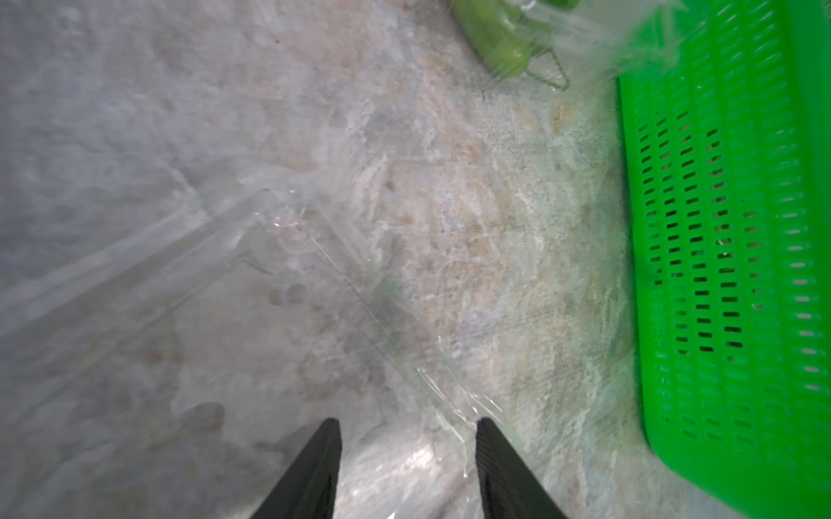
Is the empty container seen at (x=270, y=270) rightward of where the gripper currently is?
Answer: no
Along the approach vector, what's the offset from the TCP to the empty container seen at (x=270, y=270), in meters? Roughly is fine.
Answer: 0.04
